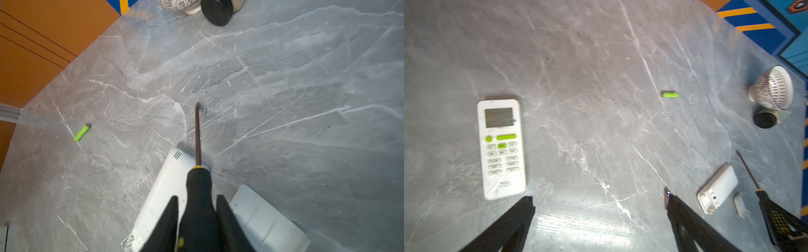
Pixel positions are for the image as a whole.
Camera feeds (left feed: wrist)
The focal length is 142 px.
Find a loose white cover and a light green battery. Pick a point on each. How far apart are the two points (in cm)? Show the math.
Loose white cover: pixel (268, 220), depth ≈ 12.0 cm
Light green battery: pixel (82, 131), depth ≈ 29.2 cm
Difference in the image plane ≈ 30.4 cm
Depth difference = 29.2 - 12.0 = 17.2 cm
Straight-line distance = √(difference in the image plane² + depth difference²) = √(30.4² + 17.2²) = 34.9 cm
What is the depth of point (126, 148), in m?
0.227
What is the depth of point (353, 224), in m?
0.099
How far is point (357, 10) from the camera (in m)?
0.134
